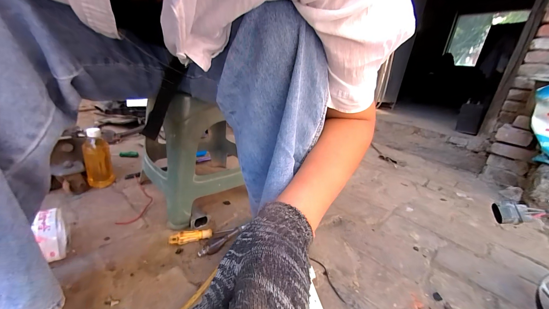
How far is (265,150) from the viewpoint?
30.3 centimetres

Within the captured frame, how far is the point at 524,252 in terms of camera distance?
2.142ft

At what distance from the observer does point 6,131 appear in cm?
21.2

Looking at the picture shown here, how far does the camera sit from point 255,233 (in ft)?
0.632

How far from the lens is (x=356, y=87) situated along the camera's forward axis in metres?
0.275

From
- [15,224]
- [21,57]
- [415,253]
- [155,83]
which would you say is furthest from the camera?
[415,253]

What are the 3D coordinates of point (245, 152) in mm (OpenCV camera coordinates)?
(-39, -3, 314)

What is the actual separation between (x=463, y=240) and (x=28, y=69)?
3.113 ft

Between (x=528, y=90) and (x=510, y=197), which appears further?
(x=528, y=90)

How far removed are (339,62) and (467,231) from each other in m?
0.785

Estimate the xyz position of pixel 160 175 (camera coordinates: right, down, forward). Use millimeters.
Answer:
(-298, 56, 607)

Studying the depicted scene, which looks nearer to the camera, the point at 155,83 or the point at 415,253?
the point at 155,83

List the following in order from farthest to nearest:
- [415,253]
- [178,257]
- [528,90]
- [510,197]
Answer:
[528,90] → [510,197] → [415,253] → [178,257]

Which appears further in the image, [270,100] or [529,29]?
[529,29]

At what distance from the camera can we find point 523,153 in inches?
41.61

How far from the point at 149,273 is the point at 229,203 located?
292mm

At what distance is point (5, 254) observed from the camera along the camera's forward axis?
0.689 feet

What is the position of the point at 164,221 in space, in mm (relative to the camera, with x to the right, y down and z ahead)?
(-290, 177, 610)

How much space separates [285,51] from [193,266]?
1.522 feet

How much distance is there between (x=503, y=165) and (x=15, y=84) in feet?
5.424

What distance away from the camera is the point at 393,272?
0.533 m

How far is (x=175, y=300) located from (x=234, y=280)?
327 mm

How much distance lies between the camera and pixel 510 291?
0.514 meters
